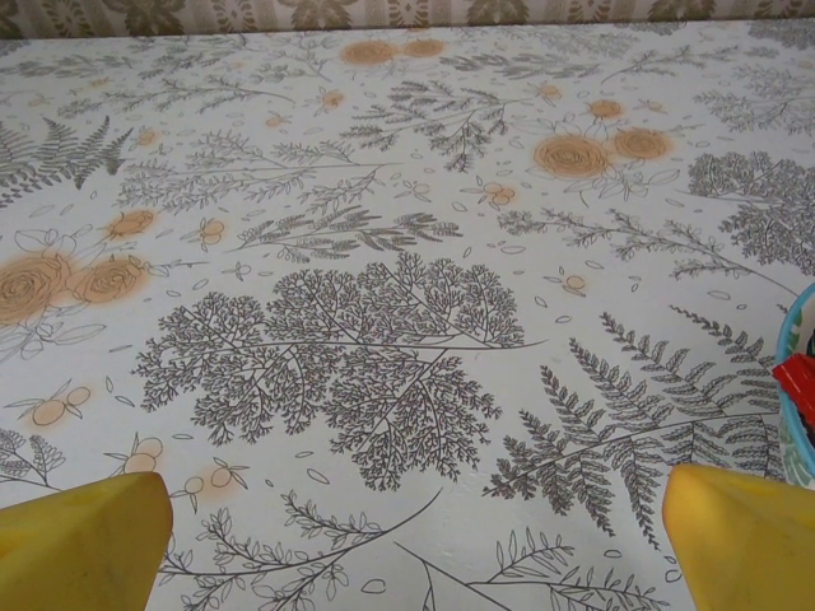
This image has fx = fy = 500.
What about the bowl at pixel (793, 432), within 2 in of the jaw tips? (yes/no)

No.

